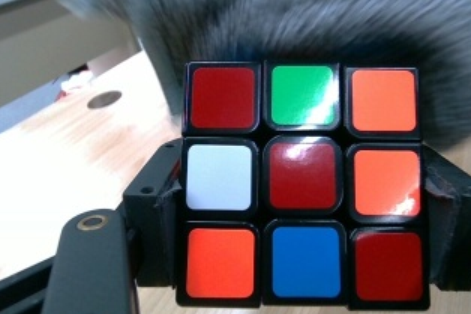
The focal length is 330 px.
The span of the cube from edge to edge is 0.02 meters.
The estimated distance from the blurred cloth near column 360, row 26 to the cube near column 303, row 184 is 0.05 meters.
